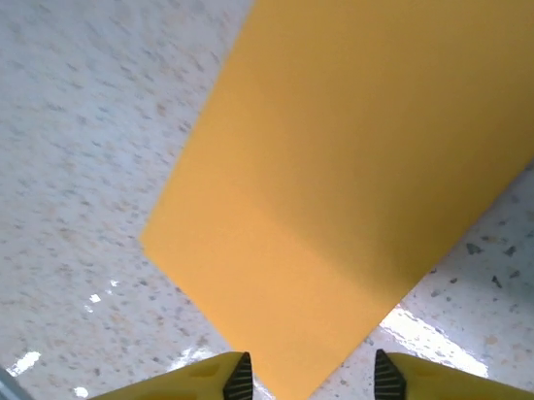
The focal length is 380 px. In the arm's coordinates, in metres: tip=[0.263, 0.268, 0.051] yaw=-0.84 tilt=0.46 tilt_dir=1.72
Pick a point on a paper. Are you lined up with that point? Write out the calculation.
Paper: at (366, 122)
Spot straight below the gripper: (361, 304)
Gap right in the image: about 0.001 m
Gap up in the image: about 0.061 m
Image right, in the arm's axes = (cos(yaw), sin(yaw)) = (cos(-0.84), sin(-0.84)) = (0.667, -0.745)
Image up, in the arm's axes = (-sin(yaw), cos(yaw)) = (0.745, 0.667)
Move = gap right * image right + gap up * image up = 0.001 * (0.667, -0.745) + 0.061 * (0.745, 0.667) = (0.046, 0.040) m
Target = tip + move = (0.263, 0.268) + (0.046, 0.040) = (0.309, 0.308) m
Distance to move = sqrt(0.046^2 + 0.040^2) = 0.061 m
Lined up (within 0.02 m)? 0.061 >= 0.02, so no
